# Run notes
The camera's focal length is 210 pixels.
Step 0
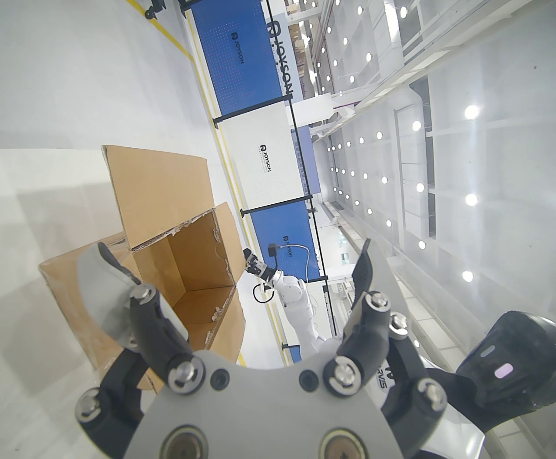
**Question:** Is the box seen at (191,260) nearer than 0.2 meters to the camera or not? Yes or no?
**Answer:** No

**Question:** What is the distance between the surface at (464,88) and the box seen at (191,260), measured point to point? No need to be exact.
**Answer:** Close to 5.8 meters.

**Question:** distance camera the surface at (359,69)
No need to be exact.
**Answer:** Roughly 5.8 meters.

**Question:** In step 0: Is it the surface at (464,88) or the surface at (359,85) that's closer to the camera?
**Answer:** That's the surface at (464,88).

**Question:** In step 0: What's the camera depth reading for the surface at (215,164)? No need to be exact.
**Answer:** It's roughly 2.8 meters from the lens.

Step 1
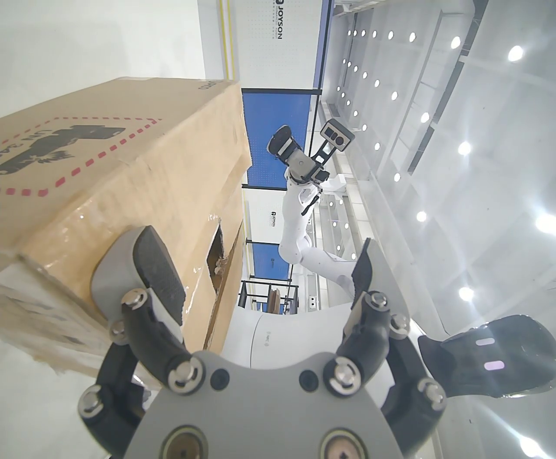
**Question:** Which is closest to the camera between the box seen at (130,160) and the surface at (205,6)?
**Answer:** That's the box seen at (130,160).

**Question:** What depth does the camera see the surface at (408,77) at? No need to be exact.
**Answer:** Approximately 4.8 meters.

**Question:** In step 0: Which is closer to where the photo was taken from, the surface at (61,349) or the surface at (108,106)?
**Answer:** That's the surface at (61,349).

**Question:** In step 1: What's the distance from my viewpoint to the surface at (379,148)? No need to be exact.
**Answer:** 6.0 meters.

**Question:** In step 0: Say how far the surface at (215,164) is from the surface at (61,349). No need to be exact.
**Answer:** About 2.8 meters, straight-line.

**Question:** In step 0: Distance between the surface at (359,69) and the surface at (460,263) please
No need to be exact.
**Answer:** Around 5.9 meters, point to point.

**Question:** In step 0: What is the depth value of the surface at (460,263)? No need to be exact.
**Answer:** Somewhere near 4.5 meters.

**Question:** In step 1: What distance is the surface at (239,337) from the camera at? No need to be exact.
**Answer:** The surface at (239,337) sits about 0.5 meters away.

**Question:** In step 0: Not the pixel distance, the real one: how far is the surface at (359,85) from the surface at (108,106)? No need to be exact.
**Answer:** Straight line: 7.0 meters.

